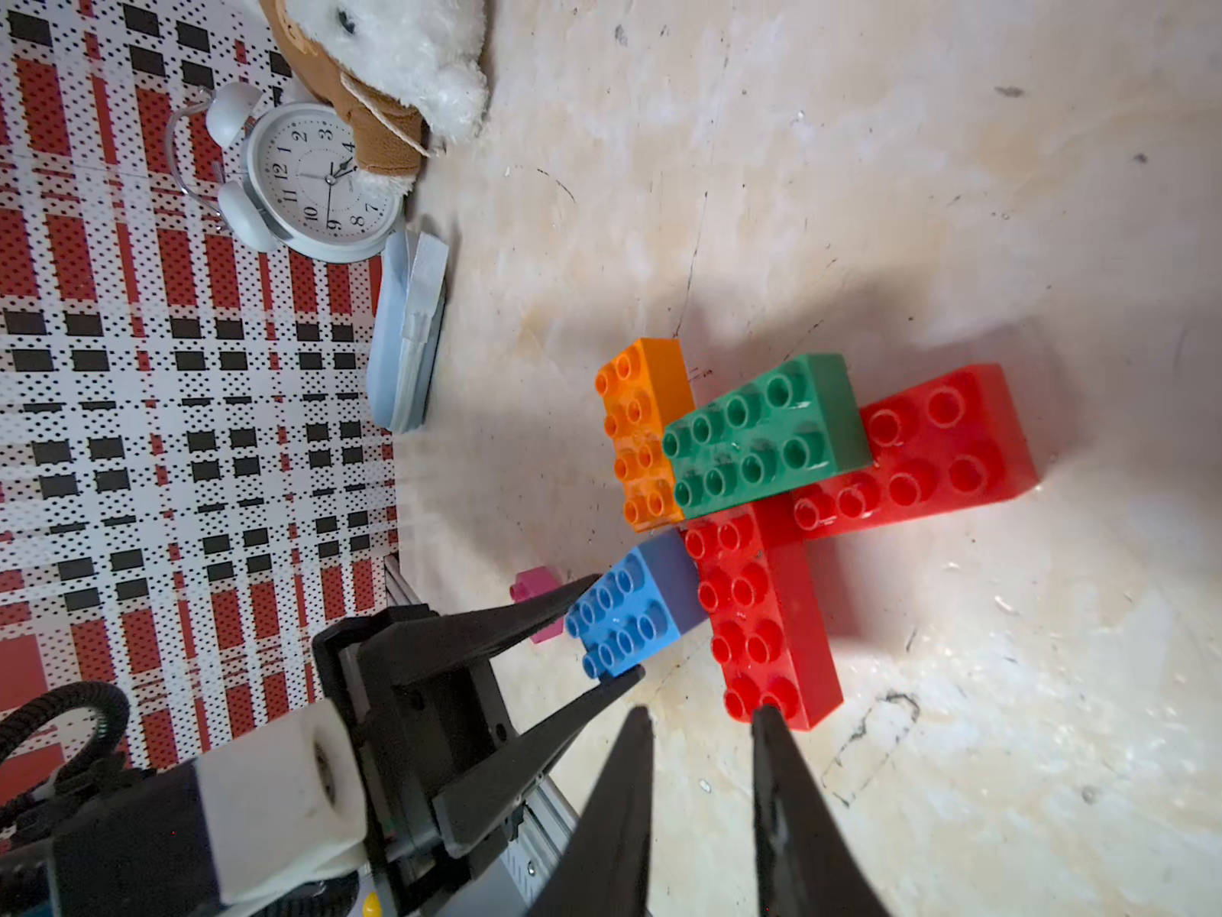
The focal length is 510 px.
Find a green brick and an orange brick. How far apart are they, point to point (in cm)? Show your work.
Green brick: pixel (768, 436), depth ~ 14.6 cm
Orange brick: pixel (641, 428), depth ~ 18.9 cm
Gap in the image plane ~ 4.0 cm
Depth gap = 18.9 - 14.6 = 4.3 cm
Distance = sqrt(gap in the image plane**2 + depth gap**2) = sqrt(4.0**2 + 4.3**2) = 5.9 cm
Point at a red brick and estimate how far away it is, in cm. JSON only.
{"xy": [760, 612], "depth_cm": 15.7}
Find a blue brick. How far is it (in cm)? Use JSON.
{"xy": [634, 612], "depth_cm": 18.0}
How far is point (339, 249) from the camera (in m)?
0.428
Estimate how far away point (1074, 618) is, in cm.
13.0
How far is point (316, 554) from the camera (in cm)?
65.0
